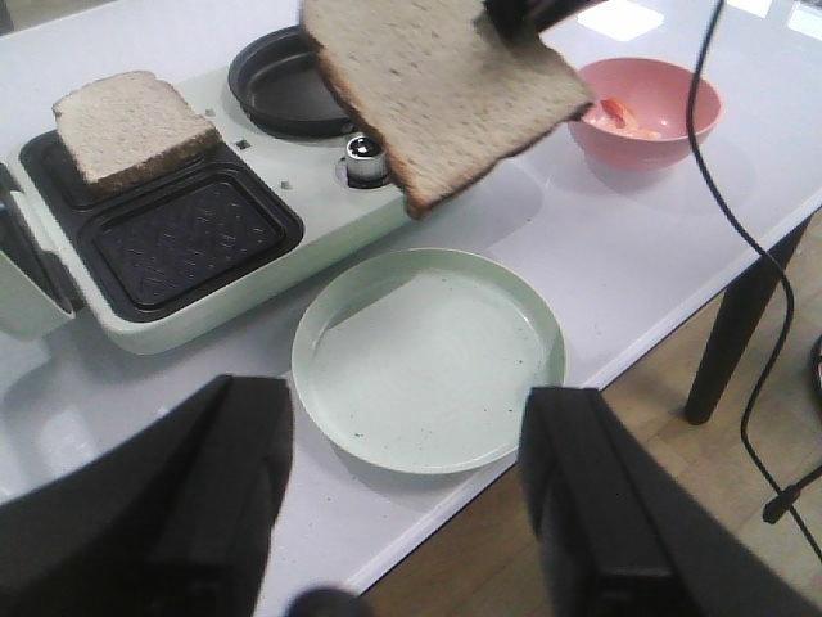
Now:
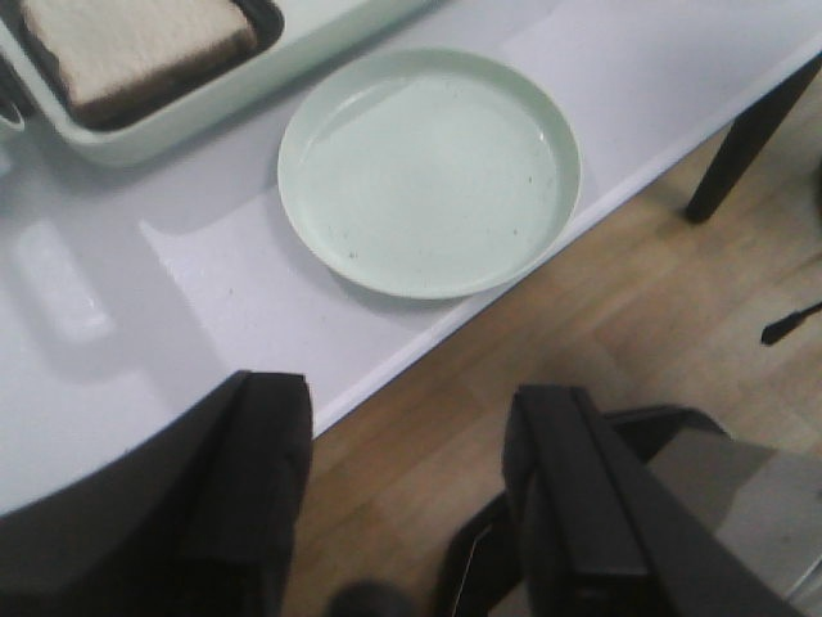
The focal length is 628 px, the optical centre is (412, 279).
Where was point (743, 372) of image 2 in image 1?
hidden
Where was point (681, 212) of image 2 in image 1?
[680, 413]
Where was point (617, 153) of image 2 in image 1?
[599, 339]
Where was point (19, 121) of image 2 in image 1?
[71, 312]
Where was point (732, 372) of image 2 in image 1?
hidden
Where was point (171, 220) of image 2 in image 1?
hidden
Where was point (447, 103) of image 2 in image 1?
[444, 297]
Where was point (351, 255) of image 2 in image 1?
[356, 433]
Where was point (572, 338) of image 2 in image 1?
hidden
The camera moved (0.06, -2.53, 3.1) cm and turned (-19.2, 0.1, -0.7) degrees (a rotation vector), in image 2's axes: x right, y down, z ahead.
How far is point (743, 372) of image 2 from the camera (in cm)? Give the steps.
Same point in image 1: hidden, so can't triangulate
Estimated depth ~ 113.2 cm
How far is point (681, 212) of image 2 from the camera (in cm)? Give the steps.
Same point in image 1: (680, 413)
Lens distortion: small
Corrected for the turn = (680, 413) rotated by (19.2, -0.1, 0.7) degrees = (674, 203)
Shift in y = 203 - 212 = -9 px, too small to triangulate
Estimated depth ~ 124.5 cm
